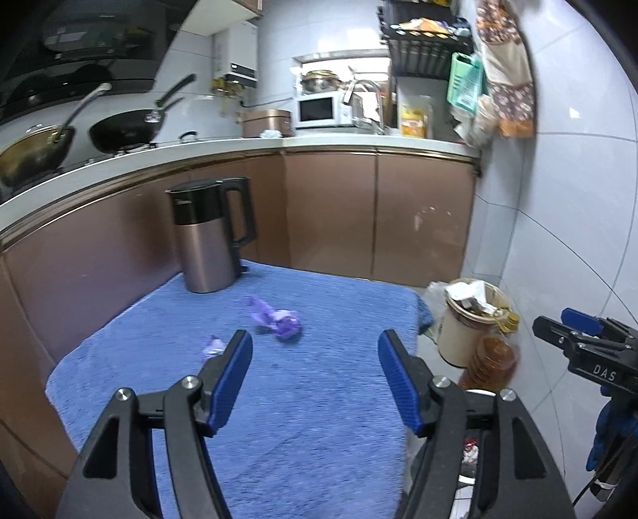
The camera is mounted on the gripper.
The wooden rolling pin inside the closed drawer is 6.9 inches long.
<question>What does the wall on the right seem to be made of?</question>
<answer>Glossy white tiles</answer>
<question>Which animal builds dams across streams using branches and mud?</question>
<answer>Beavers build dams across streams using branches and mud.</answer>
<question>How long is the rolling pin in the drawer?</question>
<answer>The rolling pin is 6.9 inches long.</answer>
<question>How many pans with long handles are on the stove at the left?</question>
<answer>There are two pans with long handles on the stove.</answer>
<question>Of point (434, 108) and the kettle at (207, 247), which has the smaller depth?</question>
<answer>kettle at (207, 247)</answer>
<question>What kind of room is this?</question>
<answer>A kitchen</answer>
